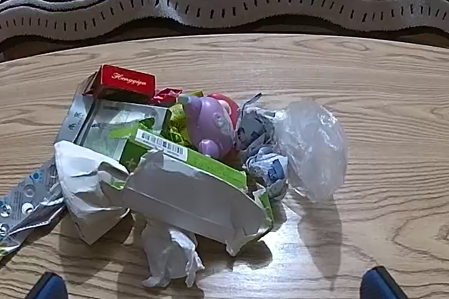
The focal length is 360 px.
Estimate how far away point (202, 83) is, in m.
0.441
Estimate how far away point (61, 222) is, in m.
0.301
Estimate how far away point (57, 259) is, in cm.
27.3
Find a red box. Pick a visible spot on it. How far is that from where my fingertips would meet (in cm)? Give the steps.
Where the fingertips would meet: pixel (217, 274), depth ≈ 12.9 cm
Red box: pixel (113, 83), depth ≈ 30.7 cm
Forward = object depth − fingertip depth = 30.7 − 12.9 = 17.8 cm
Right of the fingertips ≈ -9.2 cm
Down from the fingertips ≈ -12.0 cm
Straight-line distance = √(forward² + right² + down²) = √(17.8² + (-9.2)² + (-12.0)²) = 23.4 cm
